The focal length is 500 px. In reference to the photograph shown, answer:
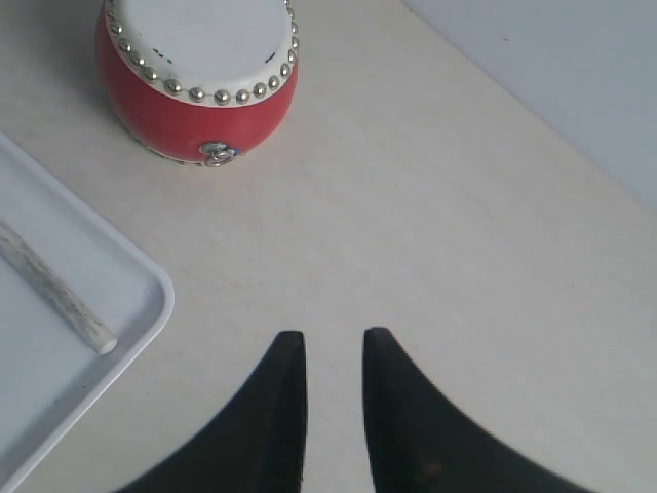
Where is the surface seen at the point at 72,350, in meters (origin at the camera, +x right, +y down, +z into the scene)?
(-0.163, 0.080, 0.327)

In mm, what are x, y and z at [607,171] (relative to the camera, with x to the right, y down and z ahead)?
(291, -57, 532)

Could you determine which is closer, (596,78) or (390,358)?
(390,358)

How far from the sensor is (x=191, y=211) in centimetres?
38.3

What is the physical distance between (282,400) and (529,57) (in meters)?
0.483

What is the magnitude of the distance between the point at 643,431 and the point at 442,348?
20.4 cm

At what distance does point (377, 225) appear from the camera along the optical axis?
43.2cm

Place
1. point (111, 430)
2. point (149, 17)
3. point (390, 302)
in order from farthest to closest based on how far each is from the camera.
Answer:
point (390, 302)
point (111, 430)
point (149, 17)

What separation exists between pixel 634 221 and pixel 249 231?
0.403m

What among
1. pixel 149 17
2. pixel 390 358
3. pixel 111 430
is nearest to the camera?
pixel 390 358

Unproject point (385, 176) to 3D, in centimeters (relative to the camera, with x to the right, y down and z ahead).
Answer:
(5.2, -4.4, 45.1)

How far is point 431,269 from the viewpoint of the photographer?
1.426 feet

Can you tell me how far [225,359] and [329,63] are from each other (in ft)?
0.921

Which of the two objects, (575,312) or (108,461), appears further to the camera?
(575,312)

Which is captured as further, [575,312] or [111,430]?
[575,312]

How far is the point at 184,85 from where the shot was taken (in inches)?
11.68

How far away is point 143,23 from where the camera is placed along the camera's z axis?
29.2 cm

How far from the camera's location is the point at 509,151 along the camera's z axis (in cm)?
50.7

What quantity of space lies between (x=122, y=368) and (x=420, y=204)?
0.892 feet

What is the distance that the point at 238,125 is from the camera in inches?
13.02

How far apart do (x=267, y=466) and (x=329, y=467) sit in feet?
1.054

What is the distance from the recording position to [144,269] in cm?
35.5

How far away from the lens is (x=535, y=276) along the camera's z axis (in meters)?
0.467
